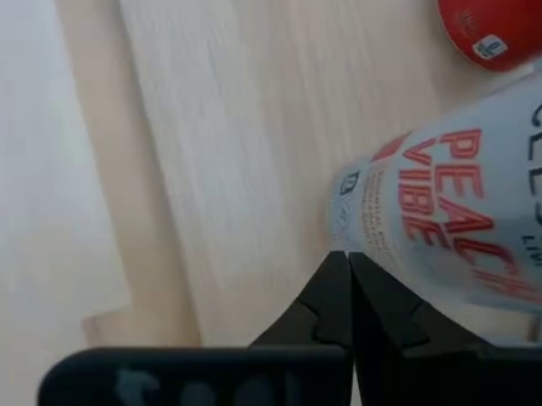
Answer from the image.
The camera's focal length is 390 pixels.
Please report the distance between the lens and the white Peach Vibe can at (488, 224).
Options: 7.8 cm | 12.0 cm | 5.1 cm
7.8 cm
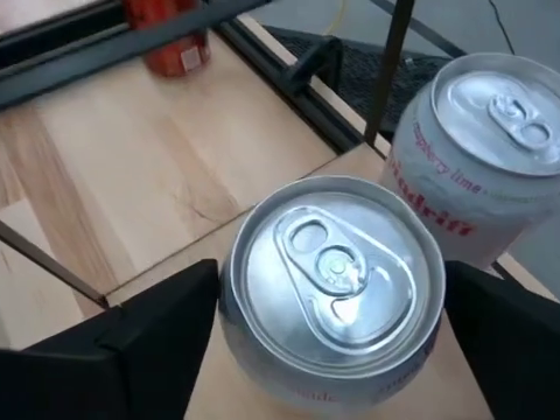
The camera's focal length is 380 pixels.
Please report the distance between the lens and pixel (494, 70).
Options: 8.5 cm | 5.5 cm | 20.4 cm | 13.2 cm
13.2 cm
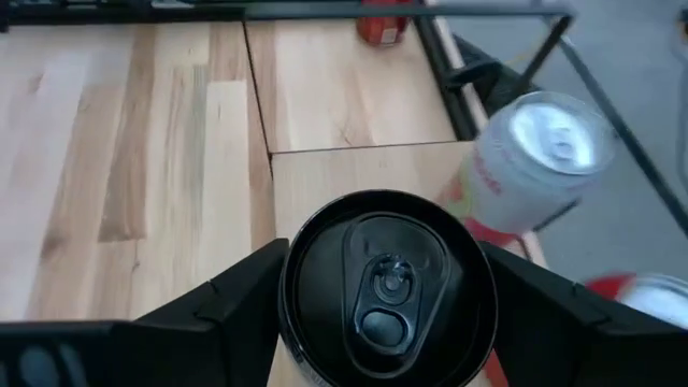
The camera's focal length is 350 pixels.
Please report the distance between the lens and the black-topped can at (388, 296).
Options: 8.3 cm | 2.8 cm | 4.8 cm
8.3 cm
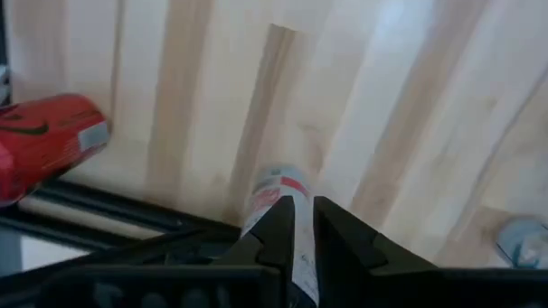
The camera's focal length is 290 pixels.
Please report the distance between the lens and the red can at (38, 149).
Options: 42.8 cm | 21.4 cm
21.4 cm
